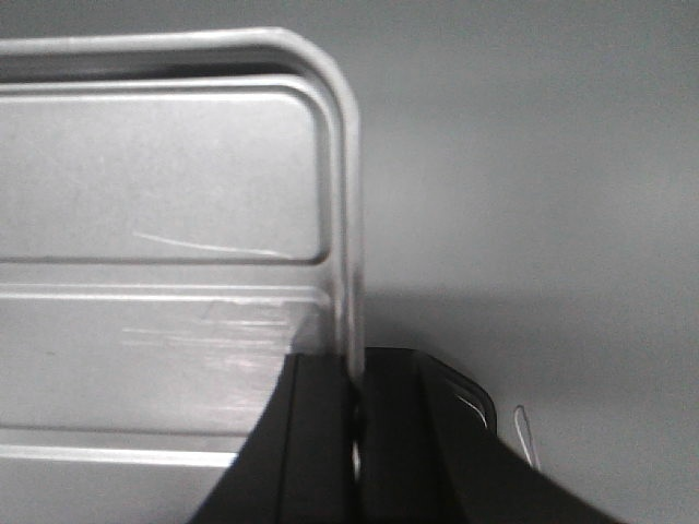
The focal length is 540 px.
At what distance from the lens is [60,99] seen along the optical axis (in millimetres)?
122

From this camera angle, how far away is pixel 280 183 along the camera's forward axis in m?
0.12

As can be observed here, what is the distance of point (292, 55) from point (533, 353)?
3.191ft

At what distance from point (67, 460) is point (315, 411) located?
0.09 m

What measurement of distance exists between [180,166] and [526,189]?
0.91 metres

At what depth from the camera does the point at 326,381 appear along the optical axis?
10.0 centimetres

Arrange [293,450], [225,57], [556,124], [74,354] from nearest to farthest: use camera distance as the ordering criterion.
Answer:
1. [293,450]
2. [225,57]
3. [74,354]
4. [556,124]

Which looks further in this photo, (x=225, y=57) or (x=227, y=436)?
(x=227, y=436)

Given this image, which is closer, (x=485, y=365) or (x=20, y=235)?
(x=20, y=235)

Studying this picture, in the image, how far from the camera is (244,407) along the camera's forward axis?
0.448 feet

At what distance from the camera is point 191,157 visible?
122 mm

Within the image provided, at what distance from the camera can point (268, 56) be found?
11.0 cm

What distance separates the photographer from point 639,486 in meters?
0.99

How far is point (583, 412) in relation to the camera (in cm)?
99.2

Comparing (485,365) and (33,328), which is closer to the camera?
(33,328)

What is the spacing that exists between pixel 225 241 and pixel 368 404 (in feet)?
0.17

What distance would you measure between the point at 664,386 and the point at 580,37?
2.115 feet

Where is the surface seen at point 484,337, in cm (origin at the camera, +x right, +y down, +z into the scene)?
(24.9, 17.4, 99.2)

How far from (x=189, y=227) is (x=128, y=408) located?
0.05 metres

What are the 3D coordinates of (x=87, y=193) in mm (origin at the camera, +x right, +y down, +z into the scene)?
(-61, -12, 127)

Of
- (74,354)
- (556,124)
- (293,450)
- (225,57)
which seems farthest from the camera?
(556,124)

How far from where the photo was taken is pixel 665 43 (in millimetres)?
953

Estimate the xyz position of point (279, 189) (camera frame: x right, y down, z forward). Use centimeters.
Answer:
(-1.6, -1.2, 12.2)
